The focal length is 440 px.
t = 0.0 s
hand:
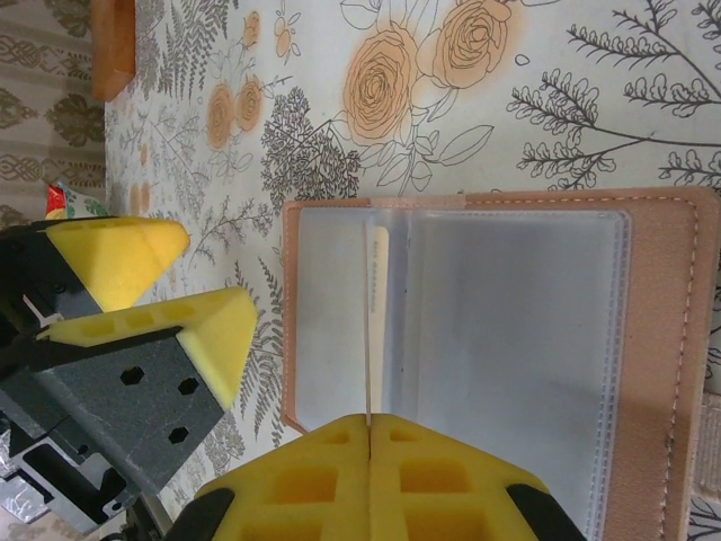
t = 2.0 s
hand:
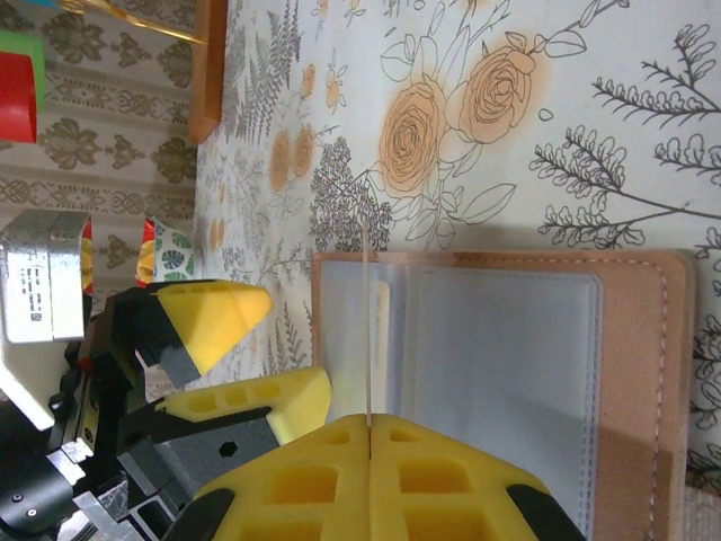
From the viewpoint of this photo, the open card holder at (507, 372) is 4.3 inches away.
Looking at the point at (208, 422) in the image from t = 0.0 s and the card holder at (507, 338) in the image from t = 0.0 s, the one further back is the point at (208, 422) in the image from t = 0.0 s.
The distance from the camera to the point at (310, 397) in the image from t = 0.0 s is 7.3 inches.
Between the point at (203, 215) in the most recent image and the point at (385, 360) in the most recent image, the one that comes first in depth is the point at (385, 360) in the most recent image.
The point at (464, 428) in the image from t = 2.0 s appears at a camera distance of 4.8 inches.
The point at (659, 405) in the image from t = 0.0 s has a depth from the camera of 3.7 inches.
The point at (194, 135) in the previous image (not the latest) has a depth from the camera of 12.0 inches.
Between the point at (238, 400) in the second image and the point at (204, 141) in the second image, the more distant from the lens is the point at (204, 141) in the second image.
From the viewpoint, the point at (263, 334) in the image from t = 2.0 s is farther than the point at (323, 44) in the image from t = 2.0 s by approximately 2.8 inches.
